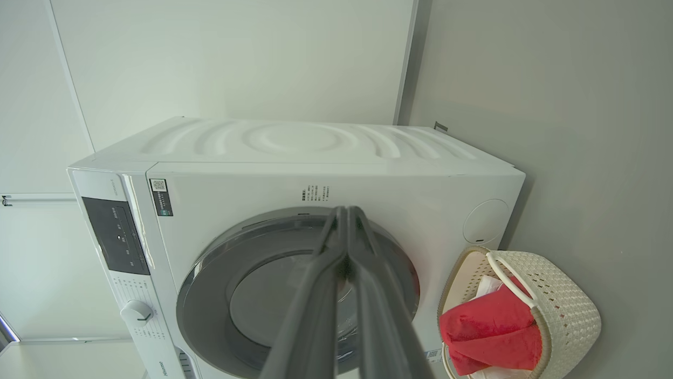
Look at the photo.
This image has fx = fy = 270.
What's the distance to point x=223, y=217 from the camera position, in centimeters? 30.8 centimeters
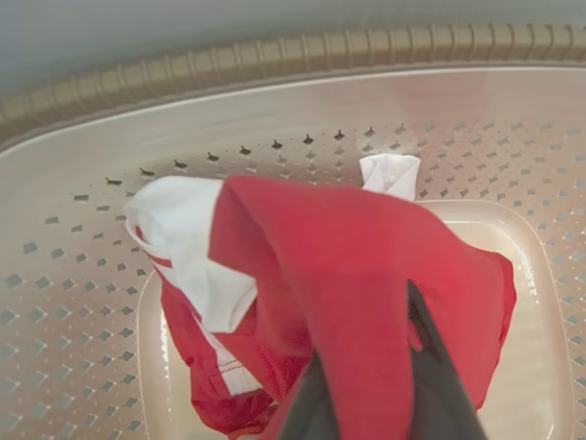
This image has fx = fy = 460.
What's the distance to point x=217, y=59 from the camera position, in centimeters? 11.8 centimeters
